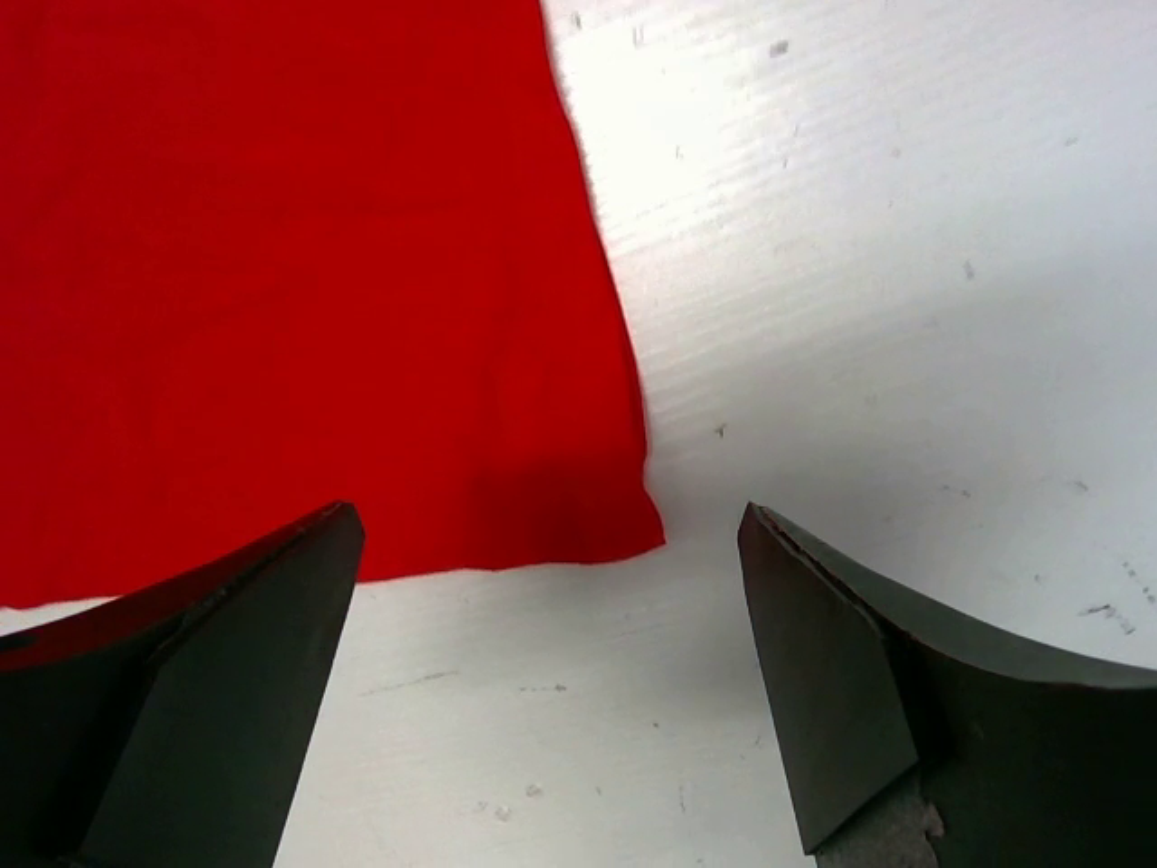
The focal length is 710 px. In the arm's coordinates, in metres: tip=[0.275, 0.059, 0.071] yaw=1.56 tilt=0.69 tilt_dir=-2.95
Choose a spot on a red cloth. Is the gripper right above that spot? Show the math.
Red cloth: at (308, 279)
Going straight down, the gripper lands at: (591, 458)
Error right in the picture ≈ -0.085 m
Error up in the picture ≈ 0.050 m
Picture right, in the arm's axes = (cos(yaw), sin(yaw)) = (cos(1.56), sin(1.56)) = (0.011, 1.000)
Picture up, in the arm's axes = (-sin(yaw), cos(yaw)) = (-1.000, 0.011)
Move = error right × picture right + error up × picture up = -0.085 × (0.011, 1.000) + 0.050 × (-1.000, 0.011) = (-0.051, -0.084) m
Target = tip + move = (0.275, 0.059) + (-0.051, -0.084) = (0.224, -0.025) m
Length of the move = √((-0.051)² + (-0.084)²) = 0.098 m
Lined up (within 0.02 m)? 0.098 ≥ 0.02, so no
